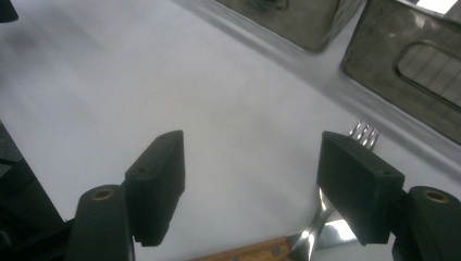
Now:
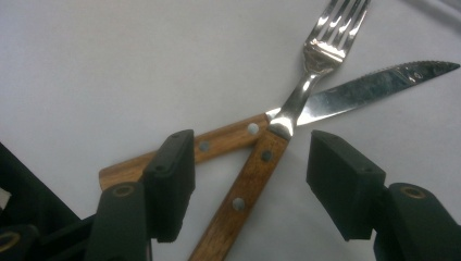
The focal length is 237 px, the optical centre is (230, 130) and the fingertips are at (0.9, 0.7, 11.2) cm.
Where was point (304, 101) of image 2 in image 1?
[320, 229]
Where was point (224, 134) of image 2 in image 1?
[251, 253]
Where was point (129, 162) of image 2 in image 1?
out of view
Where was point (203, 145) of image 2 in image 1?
[234, 259]
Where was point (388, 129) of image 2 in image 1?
out of view
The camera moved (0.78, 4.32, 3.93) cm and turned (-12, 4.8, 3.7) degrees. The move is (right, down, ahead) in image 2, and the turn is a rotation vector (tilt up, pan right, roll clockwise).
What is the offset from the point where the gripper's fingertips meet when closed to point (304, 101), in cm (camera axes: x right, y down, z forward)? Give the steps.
Match in image 1: (320, 229)
Lens distortion: small
Without the rotation = (320, 229) rotated by (12, -4.8, -3.7) degrees = (298, 168)
Disparity in y = 168 - 101 = 67 px
Pixels from centre = 168 - 130 = 38 px
Depth = (focal length * move down - pixels from centre * move ahead) / disparity = (237 * 4.32 - 38 * 3.93) / 67 = (1023.84 - 149.34) / 67 = 874.5 / 67 = 13.1 cm
Right of the camera = (x - centre x) * depth / focal length = (304 - 230) * 13.1 / 237 = 4.1 cm
Down from the camera = (y - centre y) * depth / focal length = (101 - 130) * 13.1 / 237 = -1.6 cm
From the fingertips = (right, down, depth) - fingertips = (4.1, -1.6, 13.1) - (0.9, 0.7, 11.2) = (3.2, -2.3, 1.9) cm
Between the fingers? no
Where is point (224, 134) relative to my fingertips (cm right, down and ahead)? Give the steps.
Match in image 1: (251, 253)
Lens distortion: small
Without the rotation = (251, 253) rotated by (12, -4.8, -3.7) degrees = (236, 194)
Disparity in y = 194 - 134 = 60 px
Pixels from centre = 194 - 130 = 64 px
Depth = (focal length * move down - pixels from centre * move ahead) / disparity = (237 * 4.32 - 64 * 3.93) / 60 = (1023.84 - 251.52) / 60 = 772.32 / 60 = 12.9 cm
Right of the camera = (x - centre x) * depth / focal length = (224 - 230) * 12.9 / 237 = -0.3 cm
Down from the camera = (y - centre y) * depth / focal length = (134 - 130) * 12.9 / 237 = 0.2 cm
From the fingertips = (right, down, depth) - fingertips = (-0.3, 0.2, 12.9) - (0.9, 0.7, 11.2) = (-1.2, -0.5, 1.7) cm
Between the fingers? no
